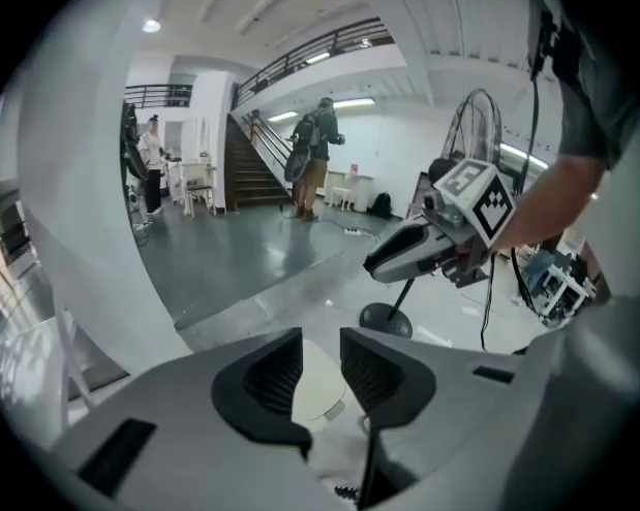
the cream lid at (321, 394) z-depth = 0.35 m.
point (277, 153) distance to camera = 3.12 m.
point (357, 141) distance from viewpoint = 2.93 m.
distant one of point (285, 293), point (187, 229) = Point (187, 229).
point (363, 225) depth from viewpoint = 2.25 m.
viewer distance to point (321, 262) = 1.19 m.
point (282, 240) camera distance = 1.48 m.
